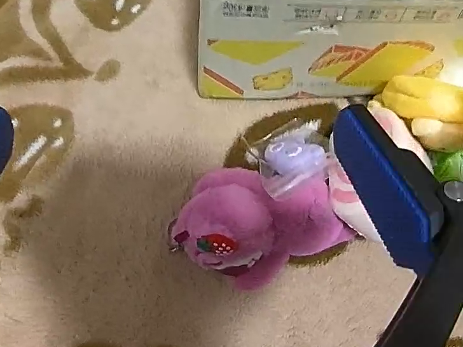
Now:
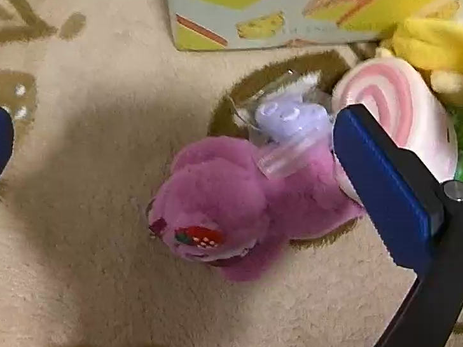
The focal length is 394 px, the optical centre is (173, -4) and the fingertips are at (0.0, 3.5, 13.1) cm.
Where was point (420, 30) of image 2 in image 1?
[406, 86]
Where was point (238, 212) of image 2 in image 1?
[249, 226]
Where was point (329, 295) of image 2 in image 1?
[321, 308]
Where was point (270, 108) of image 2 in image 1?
[277, 147]
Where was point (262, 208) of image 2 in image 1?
[268, 224]
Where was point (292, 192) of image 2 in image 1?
[293, 212]
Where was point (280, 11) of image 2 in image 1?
[290, 68]
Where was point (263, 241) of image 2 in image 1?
[268, 255]
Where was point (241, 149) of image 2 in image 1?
[253, 177]
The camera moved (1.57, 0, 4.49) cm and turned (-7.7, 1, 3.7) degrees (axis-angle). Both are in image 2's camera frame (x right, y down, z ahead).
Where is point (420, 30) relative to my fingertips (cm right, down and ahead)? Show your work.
In image 1: (406, 86)
Lens distortion: too large to triangulate
Estimated depth ≈ 18.0 cm
Right of the camera ≈ 13.2 cm
Down from the camera ≈ 1.8 cm
Offset = (right, down, depth) - fingertips = (13.2, 1.8, 18.0) - (0.0, 3.5, 13.1) = (13.2, -1.7, 4.9) cm
Between the fingers? no
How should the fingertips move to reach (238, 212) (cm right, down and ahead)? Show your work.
In image 1: (249, 226)
Lens distortion: too large to triangulate
Estimated depth ≈ 14.8 cm
Right of the camera ≈ 2.8 cm
Down from the camera ≈ 9.2 cm
Offset = (right, down, depth) - fingertips = (2.8, 9.2, 14.8) - (0.0, 3.5, 13.1) = (2.8, 5.7, 1.7) cm
Between the fingers? no
